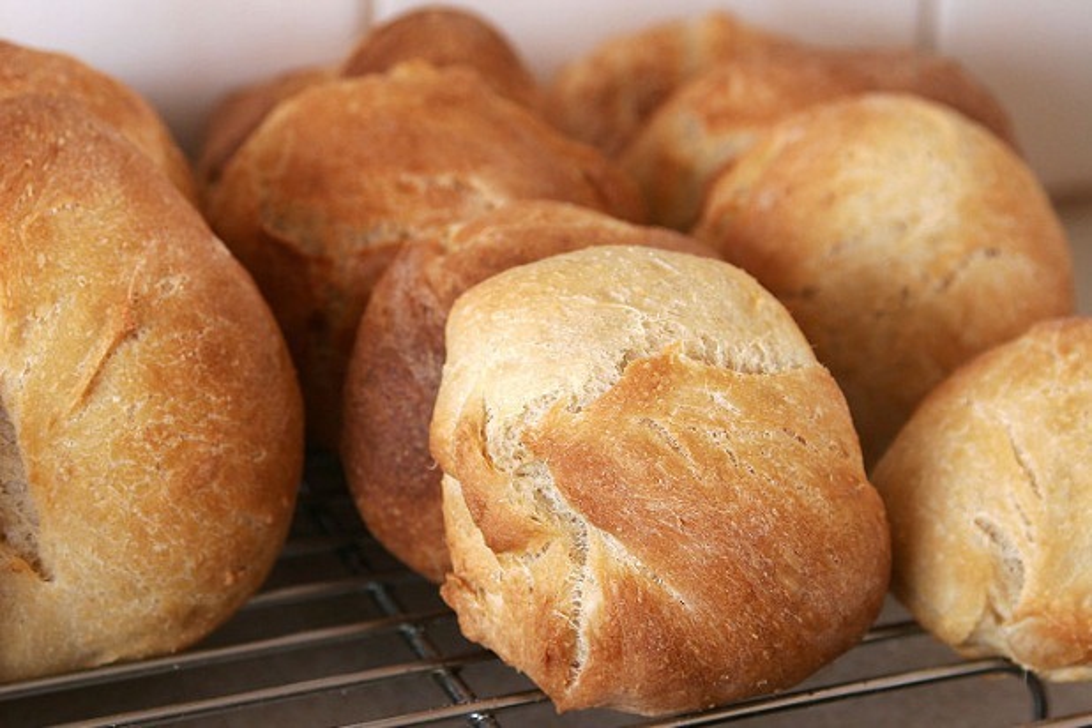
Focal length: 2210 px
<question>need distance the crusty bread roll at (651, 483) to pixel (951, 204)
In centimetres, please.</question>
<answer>13.8 centimetres.</answer>
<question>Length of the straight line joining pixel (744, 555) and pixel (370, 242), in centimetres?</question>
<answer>13.7 centimetres.</answer>
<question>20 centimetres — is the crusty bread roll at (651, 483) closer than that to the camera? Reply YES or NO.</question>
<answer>NO.</answer>
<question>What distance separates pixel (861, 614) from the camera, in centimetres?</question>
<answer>41.6 centimetres.</answer>
